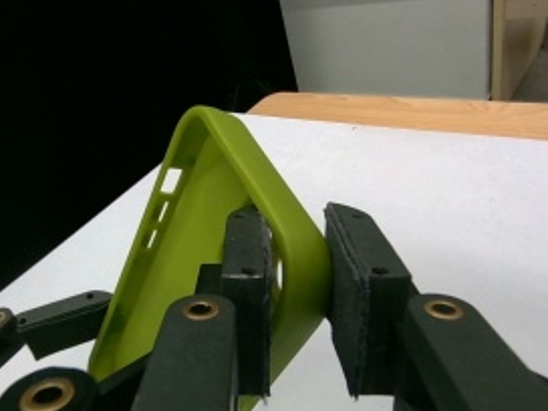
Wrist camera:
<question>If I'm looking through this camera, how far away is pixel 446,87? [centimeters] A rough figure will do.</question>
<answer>149 centimeters</answer>
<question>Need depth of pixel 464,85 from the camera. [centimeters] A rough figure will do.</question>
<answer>145 centimeters</answer>
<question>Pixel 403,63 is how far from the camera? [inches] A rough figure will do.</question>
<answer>60 inches</answer>
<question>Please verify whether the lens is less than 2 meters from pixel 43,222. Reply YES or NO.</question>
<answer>YES</answer>
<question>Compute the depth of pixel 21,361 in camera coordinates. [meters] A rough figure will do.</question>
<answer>0.32 meters</answer>
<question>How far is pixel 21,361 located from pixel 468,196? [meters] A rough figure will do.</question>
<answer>0.36 meters</answer>
